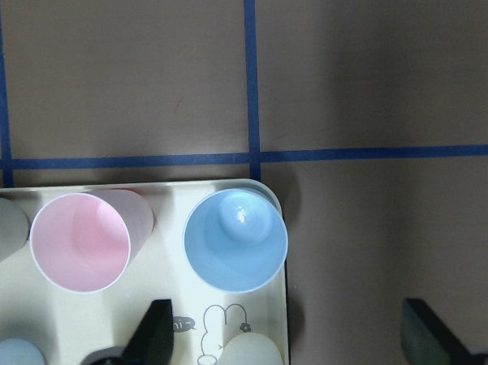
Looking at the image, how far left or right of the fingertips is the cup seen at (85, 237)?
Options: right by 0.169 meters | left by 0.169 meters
left by 0.169 meters
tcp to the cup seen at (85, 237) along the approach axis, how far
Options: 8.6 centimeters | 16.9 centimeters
16.9 centimeters
